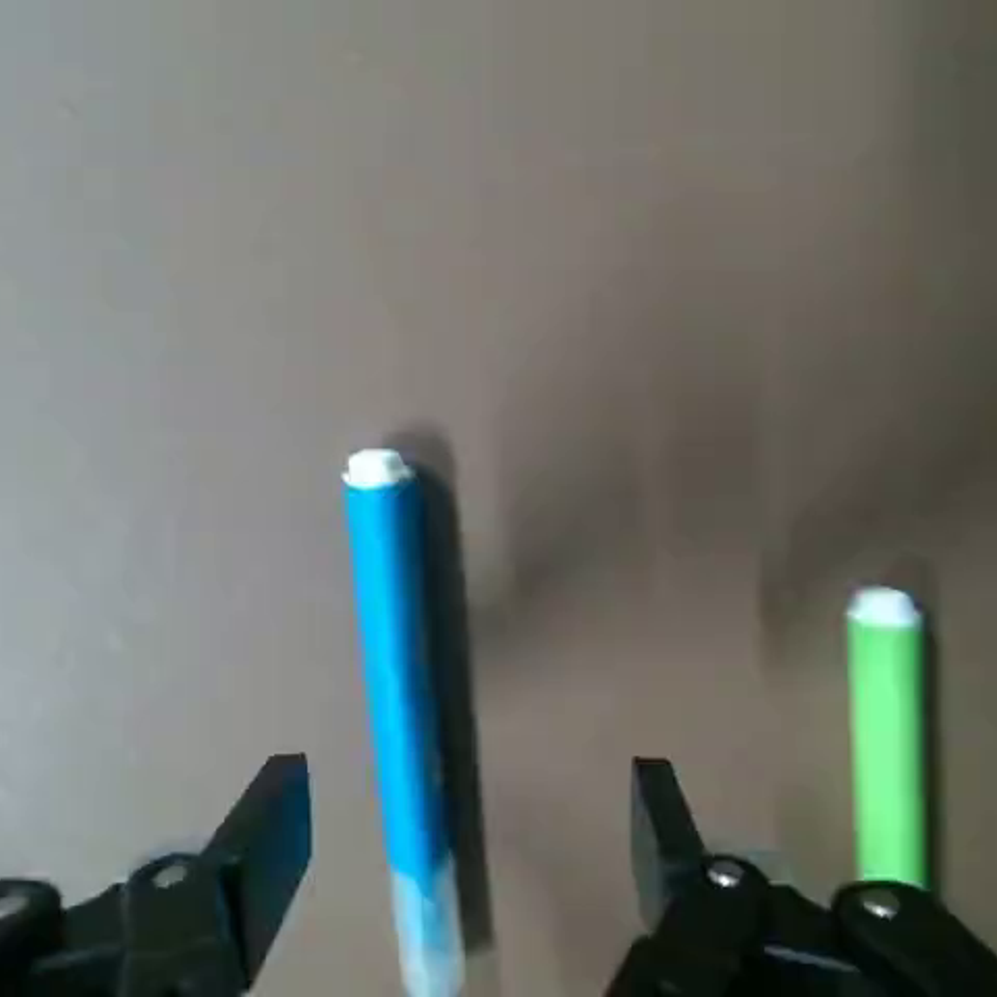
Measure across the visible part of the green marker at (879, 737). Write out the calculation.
Physical span: about 1.6 cm
Opposite edges: (852, 738), (923, 736)
Span in pixels = sqrt((923 - 852)^2 + (738 - 736)^2) = 71 px
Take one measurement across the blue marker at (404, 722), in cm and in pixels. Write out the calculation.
Physical span: about 1.5 cm
Opposite edges: (370, 726), (434, 720)
Span in pixels = sqrt((434 - 370)^2 + (726 - 720)^2) = 64 px
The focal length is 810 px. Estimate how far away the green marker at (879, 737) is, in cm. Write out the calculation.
Distance = focal length * physical span / span in pixels = 810 * 1.6 / 71 = 18.3 cm
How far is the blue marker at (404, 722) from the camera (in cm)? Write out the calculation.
Distance = focal length * physical span / span in pixels = 810 * 1.5 / 64 = 19.0 cm
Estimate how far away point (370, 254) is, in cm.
17.6
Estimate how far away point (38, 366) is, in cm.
17.5
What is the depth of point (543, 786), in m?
0.197
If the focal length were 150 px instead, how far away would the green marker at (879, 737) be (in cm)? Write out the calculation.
Distance = focal length * physical span / span in pixels = 150 * 1.6 / 71 = 3.4 cm
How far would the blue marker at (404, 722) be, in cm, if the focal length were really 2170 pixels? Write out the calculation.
Distance = focal length * physical span / span in pixels = 2170 * 1.5 / 64 = 50.9 cm
